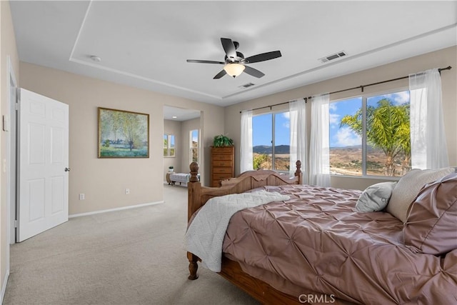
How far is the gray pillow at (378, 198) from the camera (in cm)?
179.5
